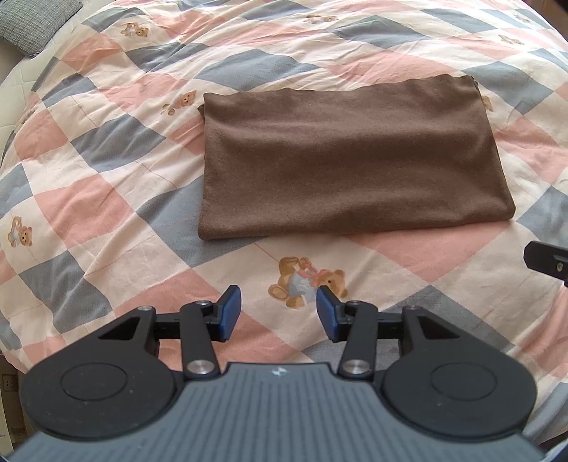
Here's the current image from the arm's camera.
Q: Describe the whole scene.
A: A folded brown cloth lies on a bed covered with a patchwork-patterned bedspread in pink, blue-grey and white, decorated with small teddy bears. A dark gripper with two fingers reaches in from the bottom of the view, and part of a grey patterned cushion shows in the top left corner.
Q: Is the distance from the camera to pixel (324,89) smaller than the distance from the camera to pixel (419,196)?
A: no
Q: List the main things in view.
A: Brown cloth, patterned bedspread, grey cushion, black gripper
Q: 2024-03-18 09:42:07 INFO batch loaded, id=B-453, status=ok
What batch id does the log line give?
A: B-453
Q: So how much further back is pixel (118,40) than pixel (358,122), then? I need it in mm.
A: Something like 133mm.
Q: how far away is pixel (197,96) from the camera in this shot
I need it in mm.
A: I'd estimate 383mm.
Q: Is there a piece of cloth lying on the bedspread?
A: Yes, a piece of cloth is lying on the bedspread.
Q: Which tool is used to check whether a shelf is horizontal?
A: A spirit level
